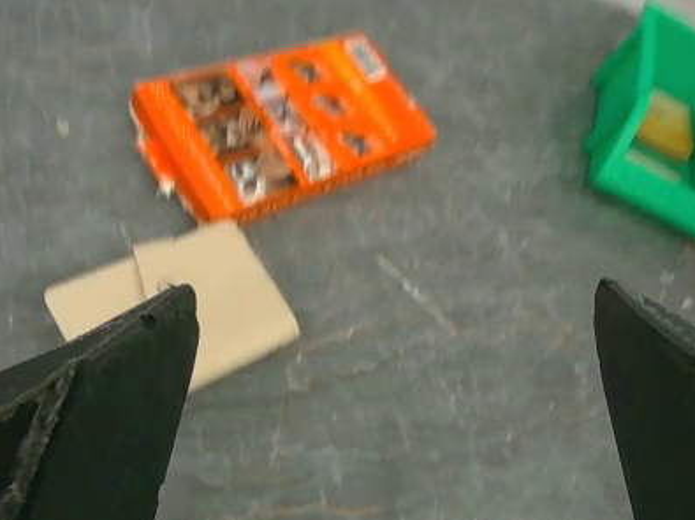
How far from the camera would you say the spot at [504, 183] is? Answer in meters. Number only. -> 0.507
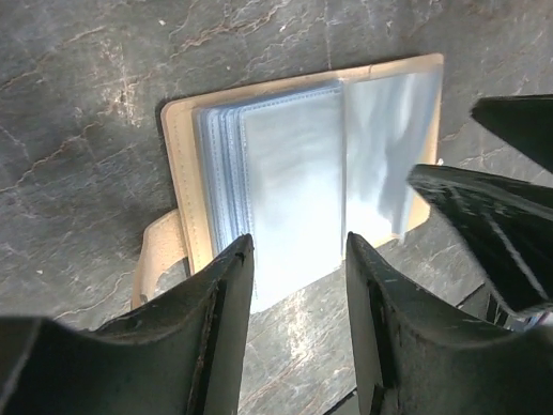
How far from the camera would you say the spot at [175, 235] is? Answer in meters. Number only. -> 0.170
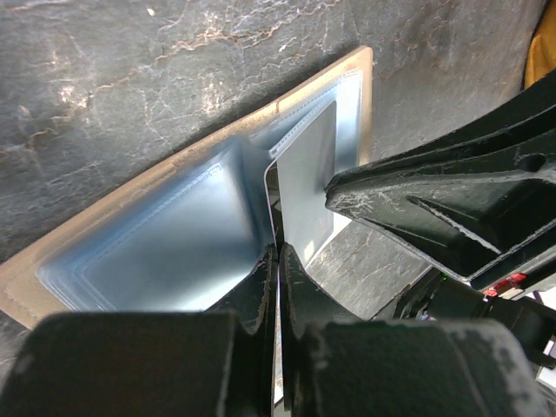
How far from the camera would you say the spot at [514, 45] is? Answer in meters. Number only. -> 0.326
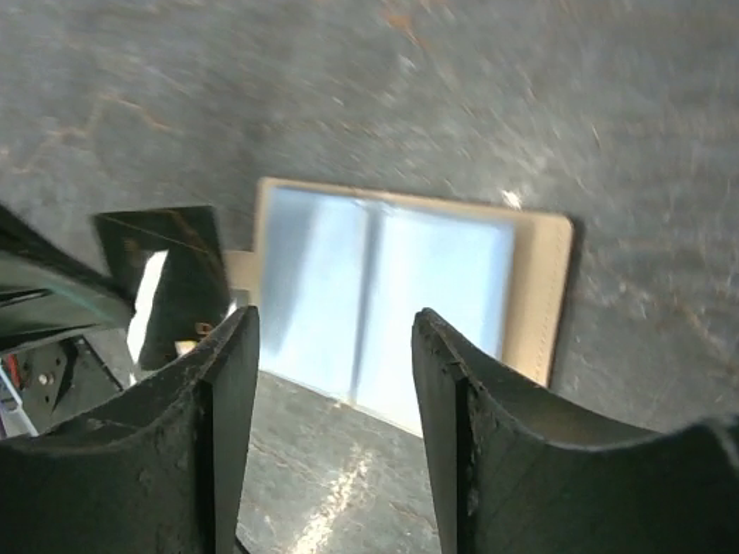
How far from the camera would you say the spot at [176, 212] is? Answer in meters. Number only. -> 0.226
